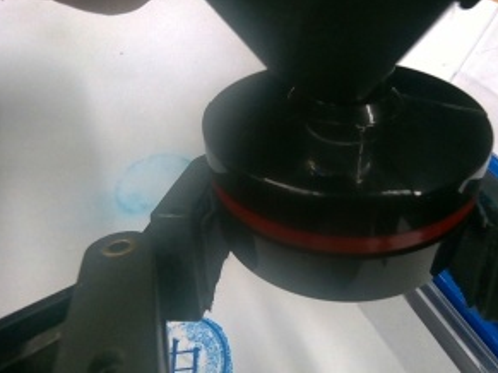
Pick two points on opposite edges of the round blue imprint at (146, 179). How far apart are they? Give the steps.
True size ≈ 4.2 cm
Edges: (122, 211), (167, 154)
Size in the image = sqrt((167 - 122)^2 + (211 - 154)^2) = 73 px
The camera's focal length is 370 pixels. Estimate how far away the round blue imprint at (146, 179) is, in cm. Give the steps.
Distance from the camera = focal length * true size / size in the image = 370 * 4.2 / 73 = 21.3 cm
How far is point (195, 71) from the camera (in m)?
0.284
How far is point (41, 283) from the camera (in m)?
0.162
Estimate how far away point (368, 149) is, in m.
0.066
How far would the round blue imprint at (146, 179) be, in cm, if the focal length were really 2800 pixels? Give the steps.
Distance from the camera = focal length * true size / size in the image = 2800 * 4.2 / 73 = 161.1 cm
